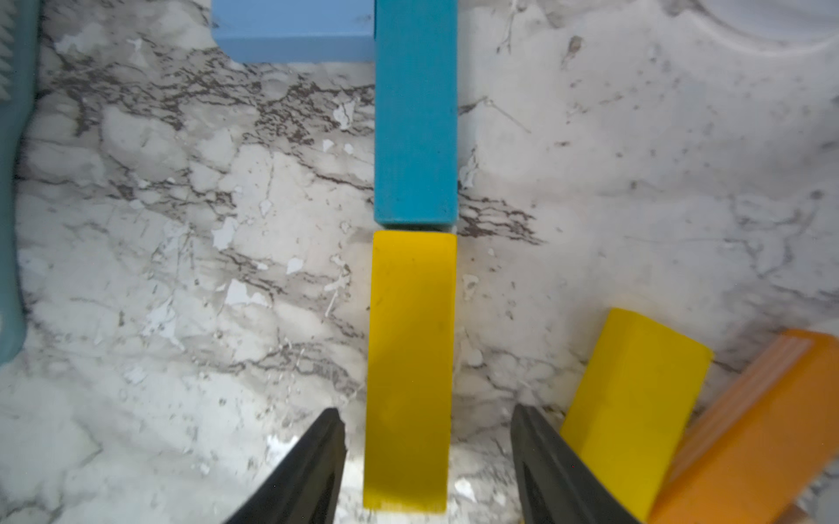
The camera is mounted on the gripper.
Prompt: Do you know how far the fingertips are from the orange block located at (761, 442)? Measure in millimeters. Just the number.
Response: 118

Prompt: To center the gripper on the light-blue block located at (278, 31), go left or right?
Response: left

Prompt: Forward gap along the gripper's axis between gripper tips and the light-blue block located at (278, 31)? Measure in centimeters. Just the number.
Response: 6.7

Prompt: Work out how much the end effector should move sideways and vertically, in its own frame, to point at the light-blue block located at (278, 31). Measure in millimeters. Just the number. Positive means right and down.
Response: -53, -110

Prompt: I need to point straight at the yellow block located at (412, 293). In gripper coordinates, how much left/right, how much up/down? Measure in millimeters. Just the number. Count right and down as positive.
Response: -4, -32

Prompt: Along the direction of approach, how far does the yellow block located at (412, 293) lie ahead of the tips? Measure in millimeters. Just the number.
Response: 24

